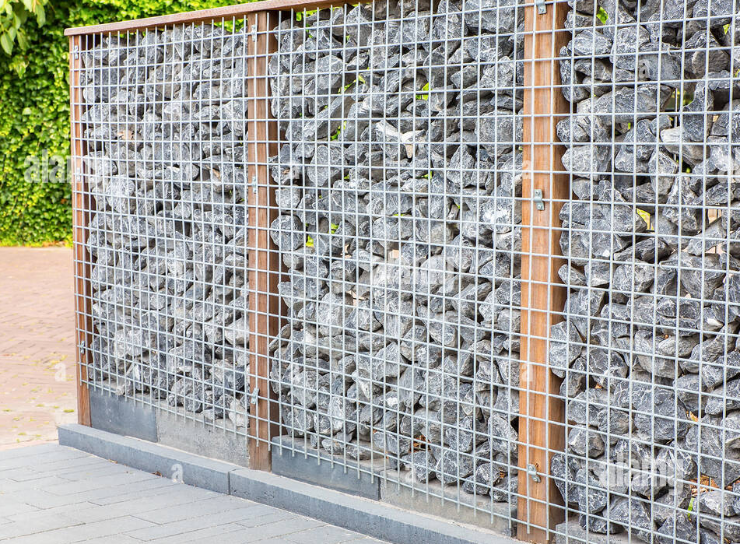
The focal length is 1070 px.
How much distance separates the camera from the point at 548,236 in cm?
368

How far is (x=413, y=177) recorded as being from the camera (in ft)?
13.7

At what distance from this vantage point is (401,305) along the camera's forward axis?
4.25 m

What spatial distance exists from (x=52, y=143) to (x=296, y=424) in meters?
11.6

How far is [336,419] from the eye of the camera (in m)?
4.55

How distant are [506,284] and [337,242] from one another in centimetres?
90

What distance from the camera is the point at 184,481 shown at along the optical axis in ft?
17.1

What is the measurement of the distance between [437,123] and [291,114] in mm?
856

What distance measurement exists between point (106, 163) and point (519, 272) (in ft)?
9.17

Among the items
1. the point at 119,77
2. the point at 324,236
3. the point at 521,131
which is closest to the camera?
the point at 521,131

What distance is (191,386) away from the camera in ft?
17.4

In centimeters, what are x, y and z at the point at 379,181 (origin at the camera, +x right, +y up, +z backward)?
(4, 36, -435)

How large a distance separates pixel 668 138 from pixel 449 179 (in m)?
0.95

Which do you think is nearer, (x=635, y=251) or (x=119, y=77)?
(x=635, y=251)

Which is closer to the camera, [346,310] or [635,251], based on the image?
[635,251]

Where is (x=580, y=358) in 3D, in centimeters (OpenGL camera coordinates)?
(73, -30, -366)

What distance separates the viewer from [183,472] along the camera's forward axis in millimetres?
5201

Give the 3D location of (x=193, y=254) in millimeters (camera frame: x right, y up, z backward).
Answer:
(-857, 82, -5242)

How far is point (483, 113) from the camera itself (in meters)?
3.98

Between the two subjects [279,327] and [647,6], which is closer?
[647,6]

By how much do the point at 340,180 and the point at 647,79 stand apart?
1519 mm

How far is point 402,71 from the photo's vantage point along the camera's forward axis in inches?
166

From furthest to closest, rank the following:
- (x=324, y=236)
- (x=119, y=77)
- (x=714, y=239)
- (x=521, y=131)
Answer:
(x=119, y=77)
(x=324, y=236)
(x=521, y=131)
(x=714, y=239)
